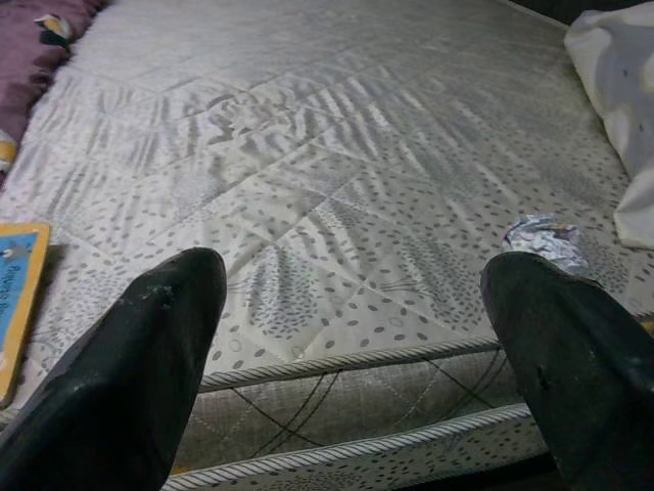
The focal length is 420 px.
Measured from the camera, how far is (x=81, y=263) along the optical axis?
0.372 metres

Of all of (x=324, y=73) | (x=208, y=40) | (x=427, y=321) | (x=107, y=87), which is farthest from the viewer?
(x=208, y=40)

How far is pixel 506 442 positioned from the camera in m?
0.396

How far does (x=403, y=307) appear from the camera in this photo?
13.62 inches

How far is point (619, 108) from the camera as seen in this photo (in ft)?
1.907

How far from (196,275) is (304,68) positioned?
766 millimetres

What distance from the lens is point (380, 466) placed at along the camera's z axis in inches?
14.38

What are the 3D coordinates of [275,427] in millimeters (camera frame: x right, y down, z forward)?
(-39, 128, 294)

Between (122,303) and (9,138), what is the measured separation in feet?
1.918

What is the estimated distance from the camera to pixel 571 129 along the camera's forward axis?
637 mm

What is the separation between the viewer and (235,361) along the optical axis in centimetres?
30.3

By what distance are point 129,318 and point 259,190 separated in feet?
1.339

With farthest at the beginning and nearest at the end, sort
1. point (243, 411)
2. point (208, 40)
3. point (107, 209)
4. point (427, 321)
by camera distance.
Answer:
point (208, 40) → point (107, 209) → point (427, 321) → point (243, 411)

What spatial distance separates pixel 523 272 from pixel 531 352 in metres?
0.016

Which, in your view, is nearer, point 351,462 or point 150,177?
point 351,462

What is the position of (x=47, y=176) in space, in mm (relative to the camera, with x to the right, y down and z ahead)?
(-324, -79, 473)

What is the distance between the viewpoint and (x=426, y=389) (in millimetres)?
311

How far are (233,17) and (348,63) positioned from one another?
15.75 inches

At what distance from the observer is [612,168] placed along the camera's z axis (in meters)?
0.547

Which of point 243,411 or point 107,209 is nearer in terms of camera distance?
point 243,411

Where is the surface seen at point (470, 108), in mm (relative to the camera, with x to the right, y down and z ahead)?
(226, -220, 667)

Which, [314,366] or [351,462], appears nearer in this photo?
[314,366]

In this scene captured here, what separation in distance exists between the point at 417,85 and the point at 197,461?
0.669m
